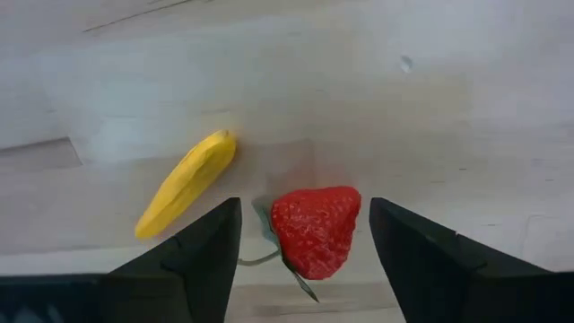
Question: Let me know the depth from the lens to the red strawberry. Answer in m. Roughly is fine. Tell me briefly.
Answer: 0.10 metres, roughly.

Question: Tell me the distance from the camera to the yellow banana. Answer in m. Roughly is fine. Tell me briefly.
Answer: It's about 0.11 metres away.

